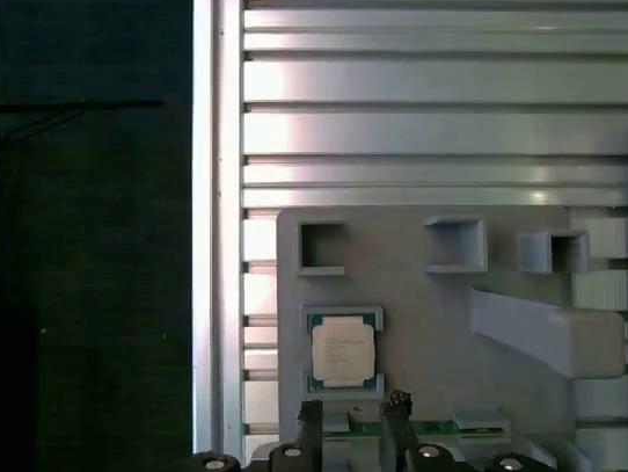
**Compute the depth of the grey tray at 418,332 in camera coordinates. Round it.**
Maybe 13 inches.

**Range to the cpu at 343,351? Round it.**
The camera is 12 inches from the cpu at 343,351.

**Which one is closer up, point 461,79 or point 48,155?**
Should be point 461,79.

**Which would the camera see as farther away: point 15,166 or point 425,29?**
Probably point 15,166.

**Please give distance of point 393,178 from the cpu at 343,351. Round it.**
About 5 inches, straight-line.

